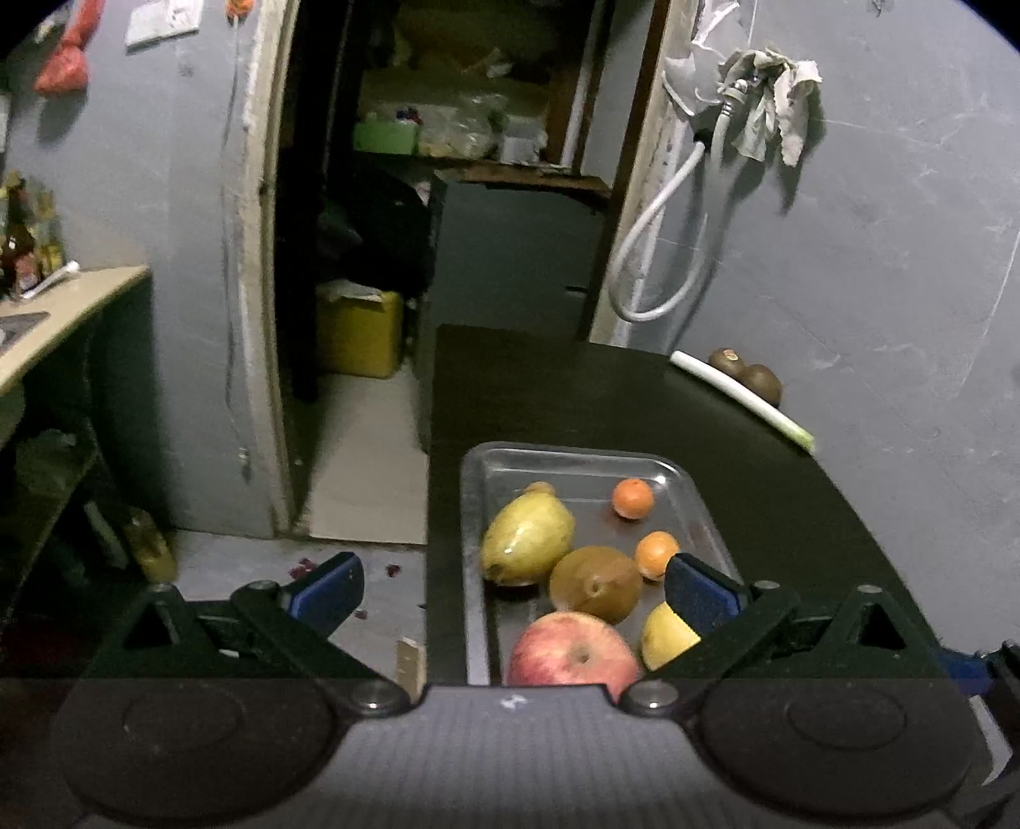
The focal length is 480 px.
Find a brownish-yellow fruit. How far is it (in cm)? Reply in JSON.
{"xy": [593, 579], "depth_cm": 25.0}
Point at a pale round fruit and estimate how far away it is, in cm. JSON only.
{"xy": [667, 634], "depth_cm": 24.8}
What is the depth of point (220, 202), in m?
0.665
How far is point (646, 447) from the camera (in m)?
0.482
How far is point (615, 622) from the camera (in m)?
0.260
